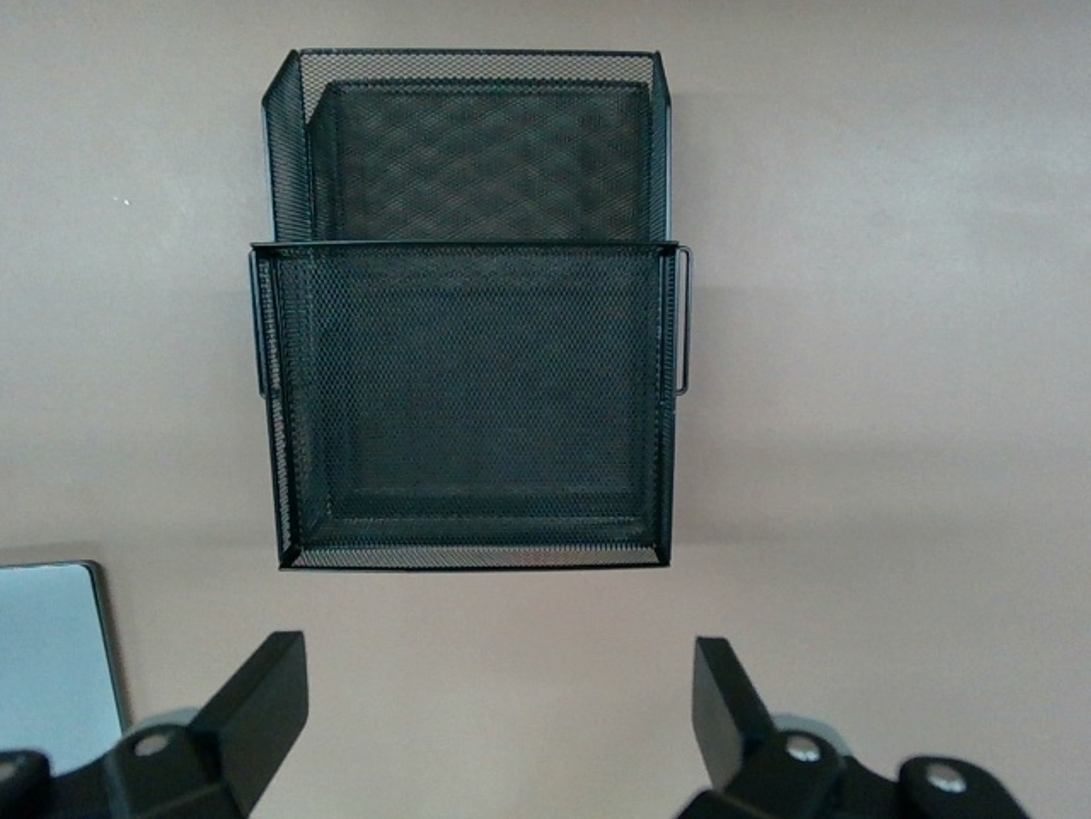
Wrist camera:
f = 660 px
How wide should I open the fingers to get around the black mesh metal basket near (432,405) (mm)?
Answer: For the black mesh metal basket near (432,405), the width is 253 mm.
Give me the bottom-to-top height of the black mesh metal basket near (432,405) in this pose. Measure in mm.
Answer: The black mesh metal basket near (432,405) rises 144 mm from the work surface.
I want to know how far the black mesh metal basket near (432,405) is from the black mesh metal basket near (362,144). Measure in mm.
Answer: The straight-line distance between the black mesh metal basket near (432,405) and the black mesh metal basket near (362,144) is 211 mm.
